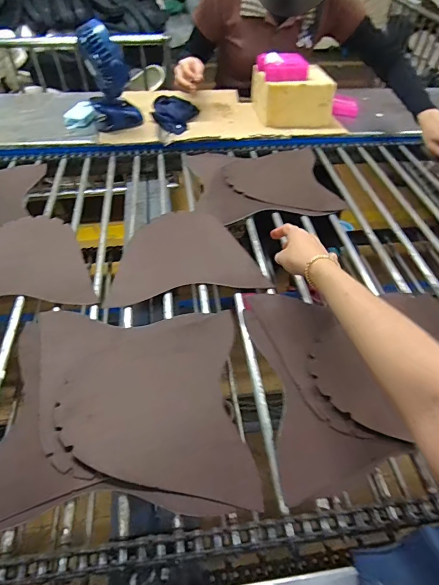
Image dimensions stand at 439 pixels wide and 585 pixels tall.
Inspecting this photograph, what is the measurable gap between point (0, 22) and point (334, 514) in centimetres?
180.1

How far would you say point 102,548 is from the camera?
380mm

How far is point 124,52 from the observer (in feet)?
4.43

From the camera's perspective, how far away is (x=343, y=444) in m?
0.46

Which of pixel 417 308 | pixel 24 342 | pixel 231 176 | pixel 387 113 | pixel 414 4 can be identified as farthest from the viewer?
pixel 414 4

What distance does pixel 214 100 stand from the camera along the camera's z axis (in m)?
1.05

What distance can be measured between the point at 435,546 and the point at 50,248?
27.04 inches

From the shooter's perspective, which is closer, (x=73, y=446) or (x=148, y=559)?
(x=148, y=559)

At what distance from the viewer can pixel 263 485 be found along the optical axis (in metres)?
0.42

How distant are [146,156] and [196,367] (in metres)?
0.61

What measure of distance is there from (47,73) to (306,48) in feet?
3.01

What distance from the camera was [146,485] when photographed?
1.389 feet

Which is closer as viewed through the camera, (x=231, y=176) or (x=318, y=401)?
(x=318, y=401)

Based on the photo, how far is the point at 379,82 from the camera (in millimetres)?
1065

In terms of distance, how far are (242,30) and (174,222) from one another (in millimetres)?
698

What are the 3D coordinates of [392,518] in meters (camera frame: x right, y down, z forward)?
(0.187, 0.245, 0.411)

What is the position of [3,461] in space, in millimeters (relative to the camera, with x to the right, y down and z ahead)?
(-246, 193, 433)

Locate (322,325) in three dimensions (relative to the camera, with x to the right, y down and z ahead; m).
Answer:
(0.152, 0.049, 0.562)

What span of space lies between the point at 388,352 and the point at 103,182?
72.4cm

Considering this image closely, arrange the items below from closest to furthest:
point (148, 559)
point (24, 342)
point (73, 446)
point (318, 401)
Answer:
point (148, 559), point (73, 446), point (318, 401), point (24, 342)

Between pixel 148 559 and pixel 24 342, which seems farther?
pixel 24 342

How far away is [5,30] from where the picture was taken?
1.32 meters

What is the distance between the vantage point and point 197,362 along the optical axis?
1.728 feet
